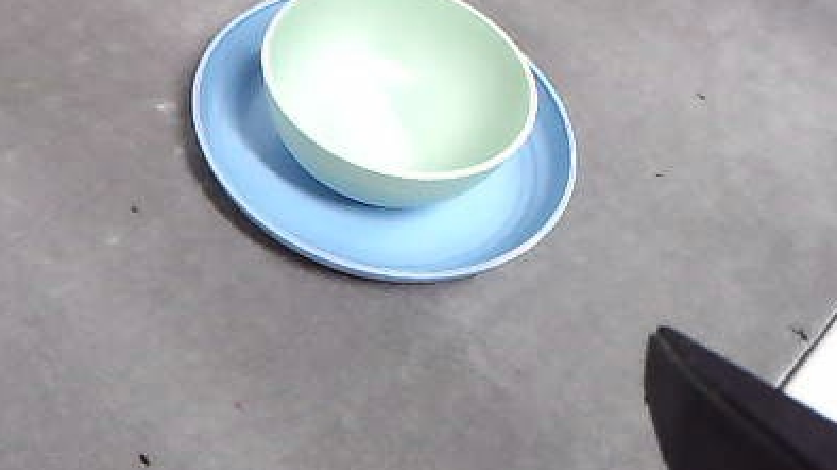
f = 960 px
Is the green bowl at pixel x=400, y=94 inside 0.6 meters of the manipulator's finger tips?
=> Yes
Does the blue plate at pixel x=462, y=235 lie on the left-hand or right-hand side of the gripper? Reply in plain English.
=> From what I can see, right.
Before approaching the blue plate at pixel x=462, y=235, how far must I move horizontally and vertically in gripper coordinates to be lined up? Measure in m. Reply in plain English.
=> It's 0.071 meters right and 0.143 meters down.
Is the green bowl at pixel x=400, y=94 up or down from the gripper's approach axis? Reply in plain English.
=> The gripper should go down.
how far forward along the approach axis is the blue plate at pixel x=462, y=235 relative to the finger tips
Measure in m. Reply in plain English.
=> 0.319 meters from the fingertips.
